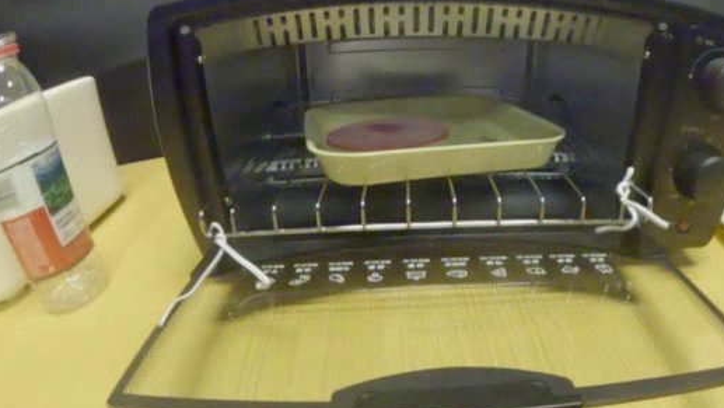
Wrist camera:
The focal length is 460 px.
Comparing the surface at column 186, row 234 and the surface at column 336, row 7, the more distant object is the surface at column 186, row 234.
In terms of distance to the camera, between the surface at column 640, row 175 and the surface at column 256, row 185 the larger belongs to the surface at column 256, row 185.
Between the surface at column 139, row 344 and the surface at column 156, row 209, the one lying at greater depth is the surface at column 156, row 209.
The distance from the camera to the surface at column 643, row 327 comes out to 205 mm.
The straight-line distance between the surface at column 256, row 185 and the surface at column 186, row 234 is 113 mm.
